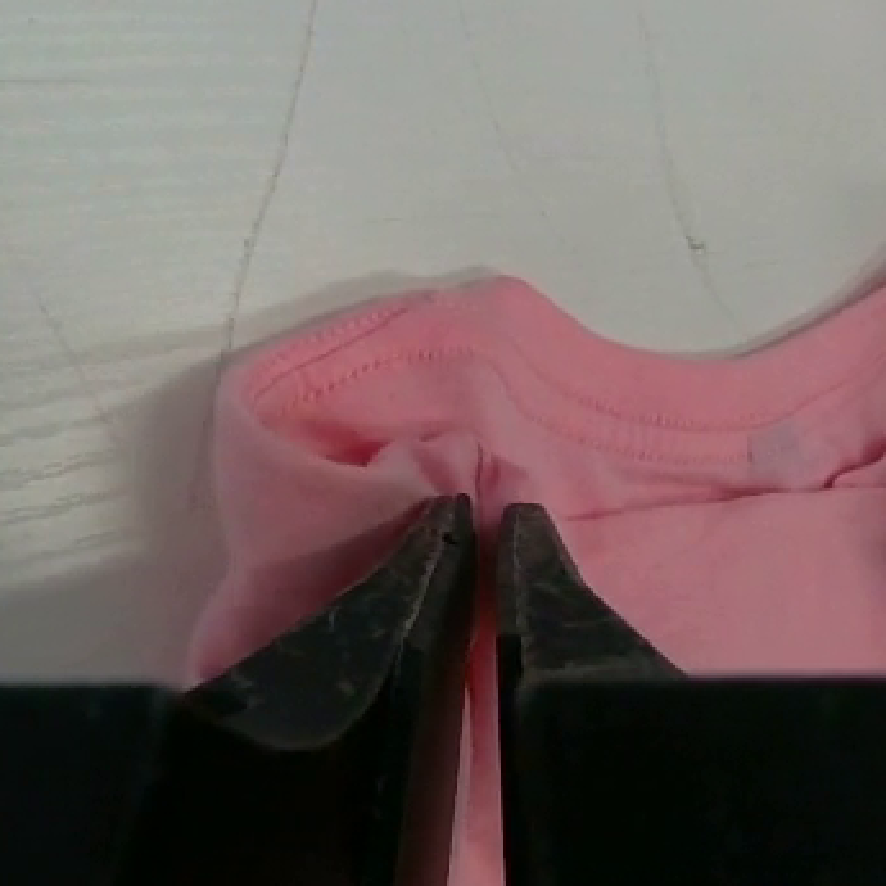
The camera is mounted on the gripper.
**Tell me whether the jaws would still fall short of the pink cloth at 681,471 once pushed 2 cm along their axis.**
Yes.

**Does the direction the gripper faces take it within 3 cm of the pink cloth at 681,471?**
No.

